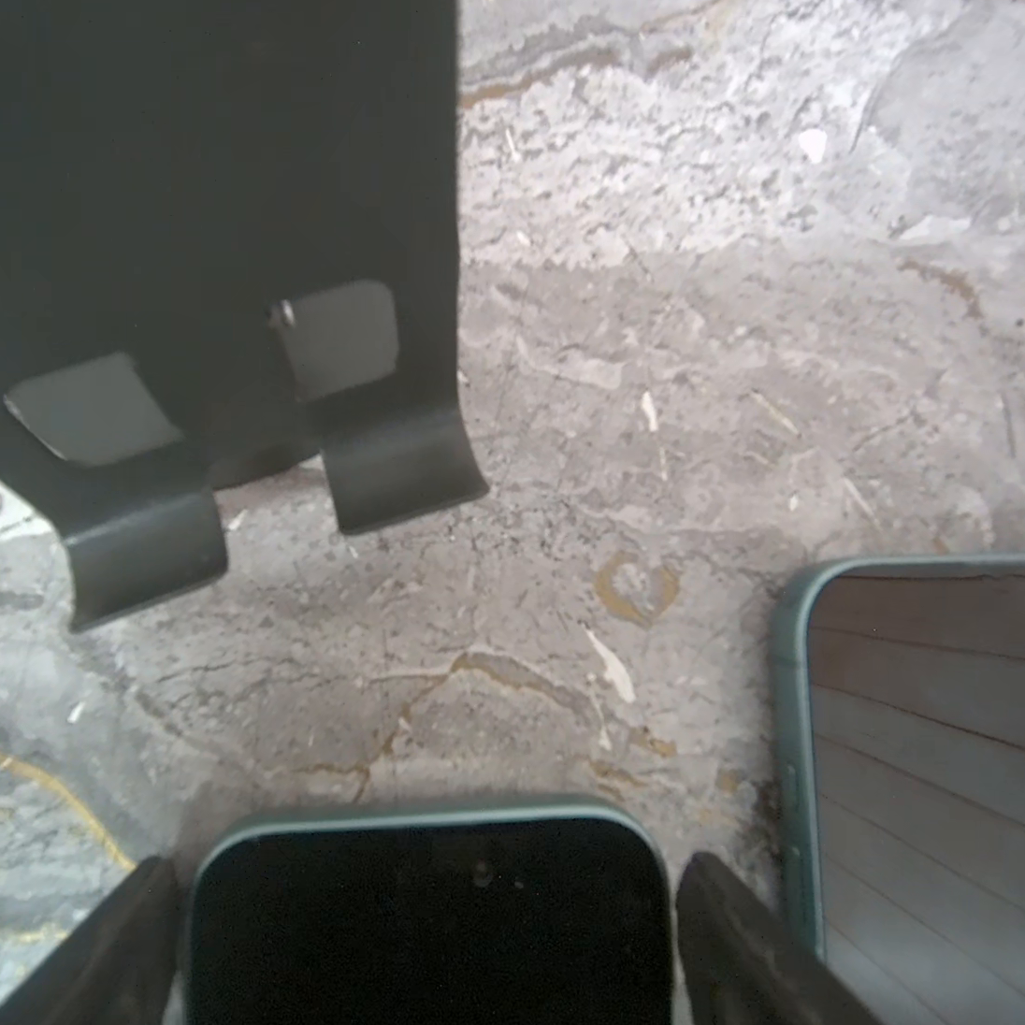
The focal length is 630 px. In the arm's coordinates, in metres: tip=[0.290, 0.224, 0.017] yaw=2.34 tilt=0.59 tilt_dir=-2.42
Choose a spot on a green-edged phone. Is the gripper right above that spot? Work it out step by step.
Green-edged phone: at (429, 993)
Going straight down, the gripper lands at: (418, 889)
Error right in the picture ≈ 0.002 m
Error up in the picture ≈ -0.013 m
Picture right, in the arm's axes = (cos(yaw), sin(yaw)) = (cos(2.34), sin(2.34)) = (-0.696, 0.718)
Picture up, in the arm's axes = (-sin(yaw), cos(yaw)) = (-0.718, -0.696)
Move = error right · picture right + error up · picture up = 0.002 · (-0.696, 0.718) + (-0.013) · (-0.718, -0.696) = (0.008, 0.010) m
New position = tip + move = (0.290, 0.224) + (0.008, 0.010) = (0.298, 0.234) m
Length of the move = √(0.008² + 0.010²) = 0.013 m
Lined up (within 0.02 m)? 0.013 < 0.02, so yes
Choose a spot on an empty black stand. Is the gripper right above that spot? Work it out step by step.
Empty black stand: at (115, 226)
Going straight down, the gripper lands at: (418, 889)
Error right in the picture ≈ -0.028 m
Error up in the picture ≈ 0.070 m
Picture right, in the arm's axes = (cos(yaw), sin(yaw)) = (cos(2.34), sin(2.34)) = (-0.696, 0.718)
Picture up, in the arm's axes = (-sin(yaw), cos(yaw)) = (-0.718, -0.696)
Move = error right · picture right + error up · picture up = -0.028 · (-0.696, 0.718) + 0.070 · (-0.718, -0.696) = (-0.031, -0.069) m
New position = tip + move = (0.290, 0.224) + (-0.031, -0.069) = (0.259, 0.155) m
Length of the move = √((-0.031)² + (-0.069)²) = 0.076 m
Lined up (within 0.02 m)? 0.076 ≥ 0.02, so no
